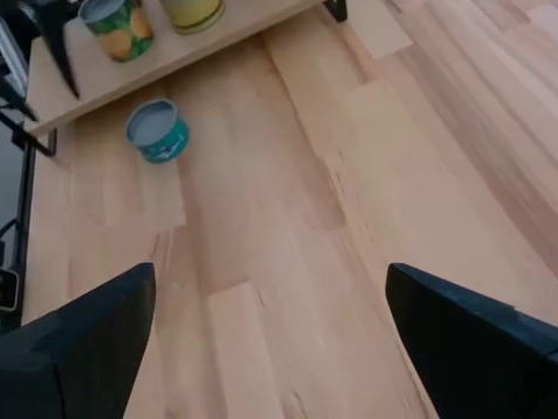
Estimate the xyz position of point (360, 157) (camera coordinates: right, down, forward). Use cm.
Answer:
(7.3, -4.7, 35.2)

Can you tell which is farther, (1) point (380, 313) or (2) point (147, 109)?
(2) point (147, 109)

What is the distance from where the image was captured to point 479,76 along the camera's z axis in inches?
14.32

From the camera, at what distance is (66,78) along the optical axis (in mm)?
305

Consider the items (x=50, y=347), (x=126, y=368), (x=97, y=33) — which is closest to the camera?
(x=50, y=347)

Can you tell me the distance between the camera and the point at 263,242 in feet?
1.097

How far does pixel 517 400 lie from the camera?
6.8 cm

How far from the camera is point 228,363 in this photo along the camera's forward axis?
29.2 cm

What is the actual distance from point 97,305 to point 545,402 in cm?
8.0

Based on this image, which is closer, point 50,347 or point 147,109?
point 50,347

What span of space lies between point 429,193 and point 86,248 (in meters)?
0.333

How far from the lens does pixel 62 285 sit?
363mm

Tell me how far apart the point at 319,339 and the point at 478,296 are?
0.699ft

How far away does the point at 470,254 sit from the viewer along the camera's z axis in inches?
11.49

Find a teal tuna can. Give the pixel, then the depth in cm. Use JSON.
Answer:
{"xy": [157, 128], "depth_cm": 39.6}

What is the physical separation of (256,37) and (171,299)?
0.331 metres

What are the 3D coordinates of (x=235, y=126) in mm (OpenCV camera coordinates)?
(-48, -90, 407)

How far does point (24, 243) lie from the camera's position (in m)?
0.400
